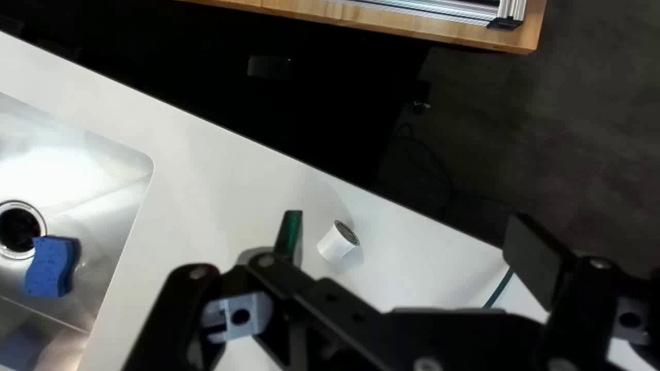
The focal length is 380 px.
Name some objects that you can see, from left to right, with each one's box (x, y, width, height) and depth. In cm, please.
- metal sink: [0, 94, 153, 277]; 73.1 cm
- blue sponge: [25, 237, 52, 61]; 73.7 cm

